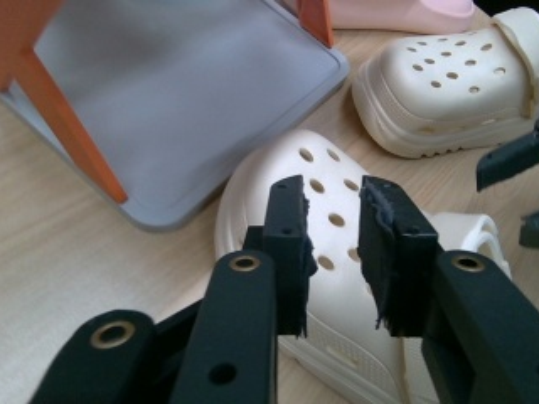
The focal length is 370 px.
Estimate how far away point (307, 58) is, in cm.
33.0
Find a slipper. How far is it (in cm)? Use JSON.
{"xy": [452, 90], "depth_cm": 28.4}
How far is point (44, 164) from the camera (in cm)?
22.8
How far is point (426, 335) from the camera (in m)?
0.078
